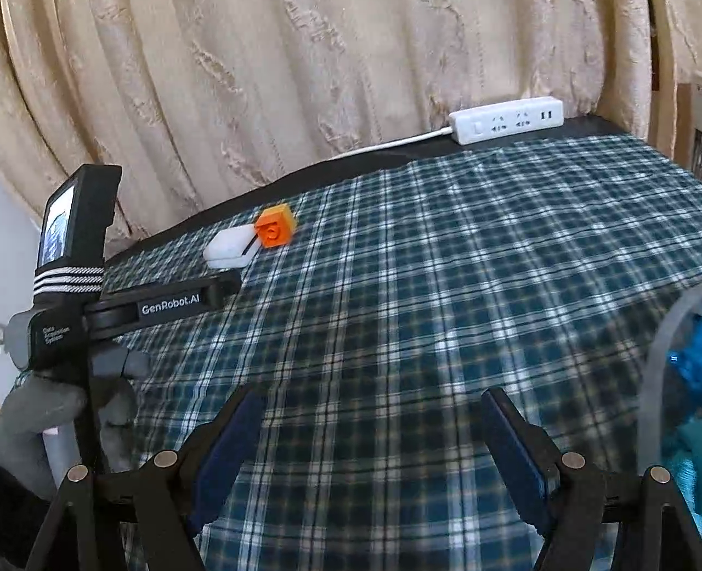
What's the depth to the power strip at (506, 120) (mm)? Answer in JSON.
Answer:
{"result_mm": 407}
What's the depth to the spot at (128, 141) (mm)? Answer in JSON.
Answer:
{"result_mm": 440}
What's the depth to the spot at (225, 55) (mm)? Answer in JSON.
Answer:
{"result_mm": 373}
